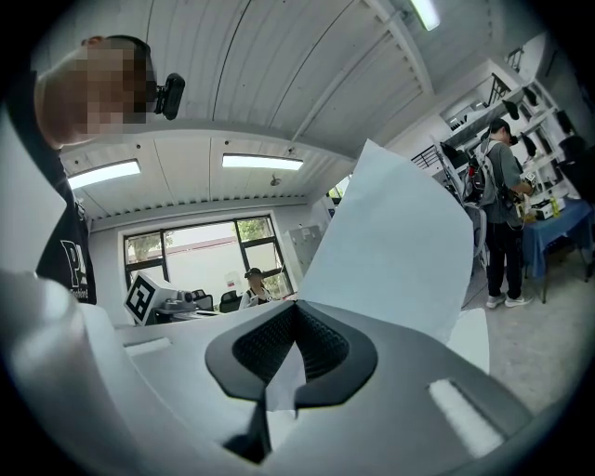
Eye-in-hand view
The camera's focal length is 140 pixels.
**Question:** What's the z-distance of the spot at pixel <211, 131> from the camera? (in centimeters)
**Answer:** 118.2 centimeters

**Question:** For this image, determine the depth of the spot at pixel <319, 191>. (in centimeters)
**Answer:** 381.3 centimeters

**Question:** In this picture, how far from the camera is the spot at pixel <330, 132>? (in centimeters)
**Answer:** 201.0 centimeters

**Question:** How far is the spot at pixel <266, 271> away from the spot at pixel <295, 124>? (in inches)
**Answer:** 119.6 inches

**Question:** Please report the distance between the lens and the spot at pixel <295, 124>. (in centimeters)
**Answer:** 169.6 centimeters

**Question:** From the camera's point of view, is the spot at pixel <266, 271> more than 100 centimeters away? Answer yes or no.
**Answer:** yes

